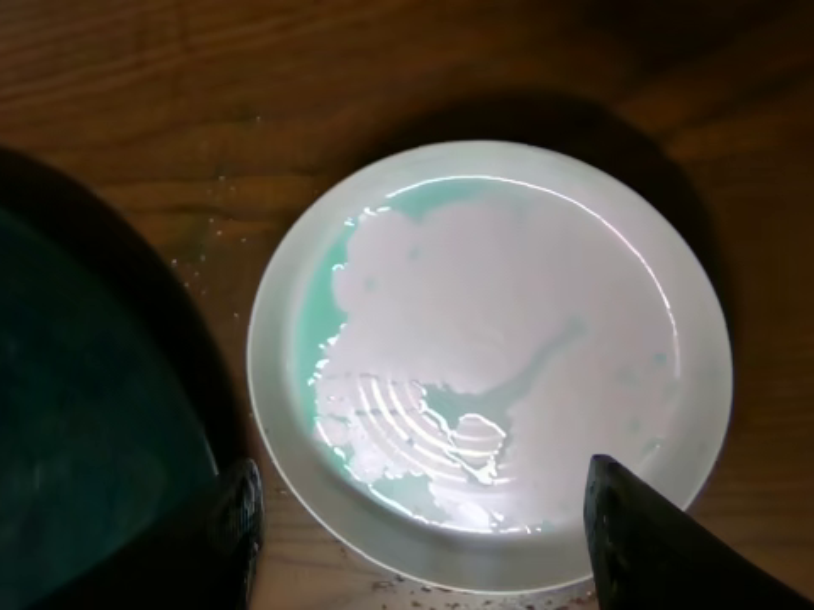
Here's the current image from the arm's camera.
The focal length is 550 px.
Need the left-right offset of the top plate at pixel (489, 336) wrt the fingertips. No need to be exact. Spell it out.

Right: thirty millimetres

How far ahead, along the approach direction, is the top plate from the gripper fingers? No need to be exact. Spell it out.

One hundred thirty millimetres

